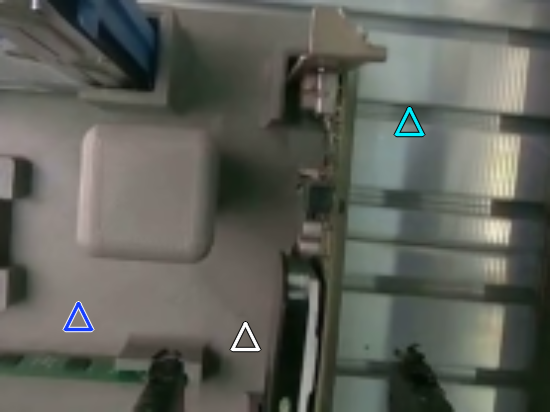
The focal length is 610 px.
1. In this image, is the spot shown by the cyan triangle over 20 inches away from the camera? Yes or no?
no
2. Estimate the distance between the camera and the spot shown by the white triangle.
10.7 inches
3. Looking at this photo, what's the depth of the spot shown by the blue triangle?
10.5 inches
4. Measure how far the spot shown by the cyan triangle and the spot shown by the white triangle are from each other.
4.8 inches
